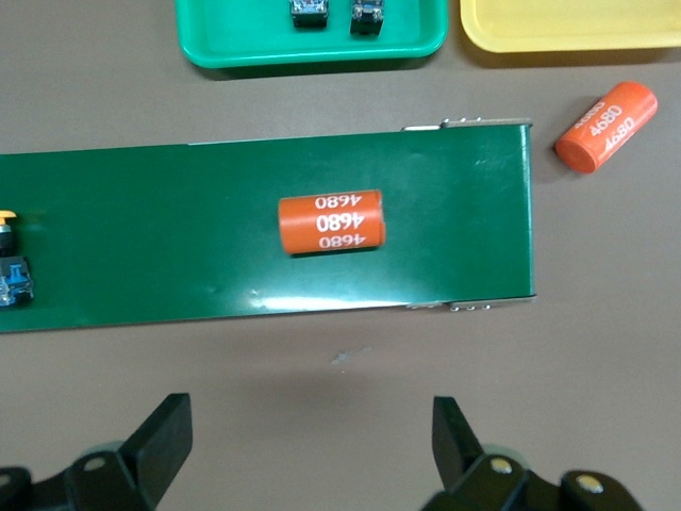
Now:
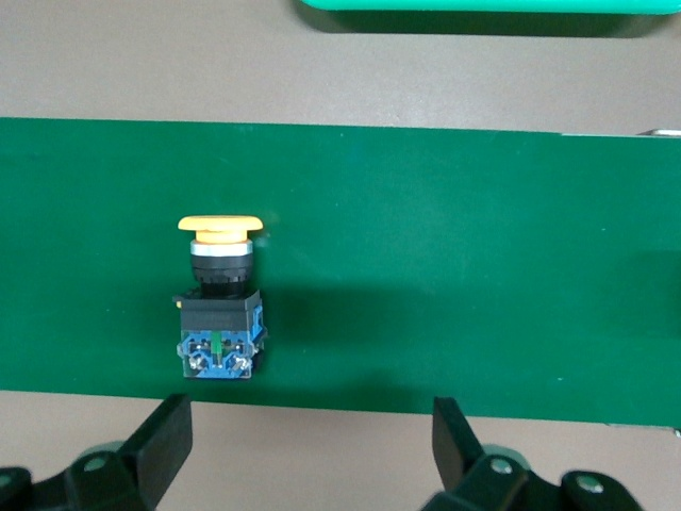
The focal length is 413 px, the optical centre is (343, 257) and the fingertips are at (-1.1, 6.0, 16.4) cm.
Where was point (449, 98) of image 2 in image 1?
[302, 116]
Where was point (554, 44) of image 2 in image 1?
[365, 76]
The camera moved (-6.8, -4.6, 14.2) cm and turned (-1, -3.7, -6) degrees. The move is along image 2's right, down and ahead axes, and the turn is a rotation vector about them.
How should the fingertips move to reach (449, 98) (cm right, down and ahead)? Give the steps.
Match in image 1: (302, 116)
Lens distortion: small
Without the rotation = (302, 116) rotated by (1, 3.7, 6) degrees = (344, 106)
Shift in x = 344 − 449 = -105 px
Pixels from centre = 344 − 343 = 1 px
Depth = (focal length × move right − pixels from centre × move ahead) ÷ shift = (413 × (-6.8) − 1 × 14.2) ÷ (-105) = (-2808.4 − 14.2) ÷ (-105) = -2822.6 ÷ (-105) = 26.9 cm
Right of the camera = (x − centre x) × depth ÷ focal length = (449 − 343) × 26.9 ÷ 413 = 6.9 cm
Down from the camera = (y − centre y) × depth ÷ focal length = (98 − 257) × 26.9 ÷ 413 = -10.4 cm
From the fingertips = (right, down, depth) − fingertips = (6.9, -10.4, 26.9) − (-1.1, 6.0, 16.4) = (8.0, -16.4, 10.5) cm
Between the fingers? no
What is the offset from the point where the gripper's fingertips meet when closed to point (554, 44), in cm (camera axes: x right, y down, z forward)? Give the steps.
Match in image 1: (365, 76)
Lens distortion: small
Without the rotation = (365, 76) rotated by (1, 3.7, 6) degrees = (412, 71)
Shift in x = 412 − 554 = -142 px
Pixels from centre = 412 − 343 = 69 px
Depth = (focal length × move right − pixels from centre × move ahead) ÷ shift = (413 × (-6.8) − 69 × 14.2) ÷ (-142) = (-2808.4 − 979.8) ÷ (-142) = -3788.2 ÷ (-142) = 26.7 cm
Right of the camera ≈ 13.8 cm
Down from the camera ≈ -14.0 cm
From the fingertips = (right, down, depth) − fingertips = (13.8, -14.0, 26.7) − (-1.1, 6.0, 16.4) = (14.9, -20.0, 10.3) cm
Between the fingers? no
